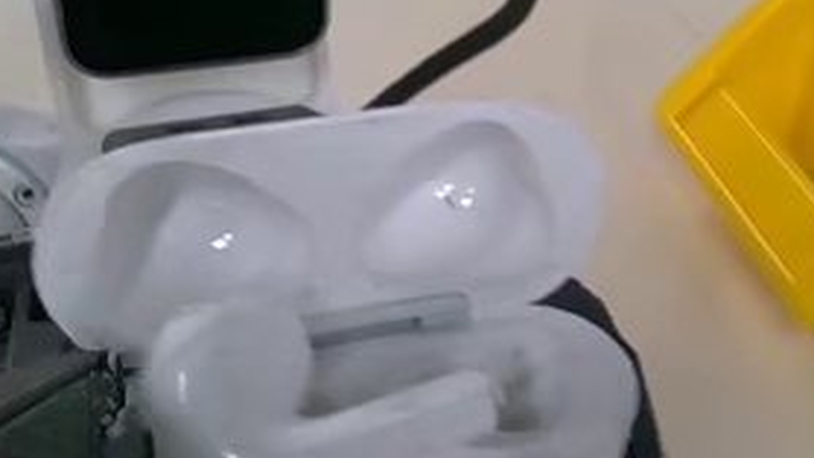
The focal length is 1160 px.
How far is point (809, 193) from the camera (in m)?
0.347
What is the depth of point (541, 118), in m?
0.114
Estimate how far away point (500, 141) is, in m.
0.114
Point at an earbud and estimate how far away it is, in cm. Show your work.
Pixel: (229, 366)
Opposite edges: (150, 402), (497, 402)
Apparent size = 497 - 150 = 347 px
Real size ~ 3.2 cm
Distance = focal length * real size / apparent size = 1160 * 3.2 / 347 = 10.7 cm
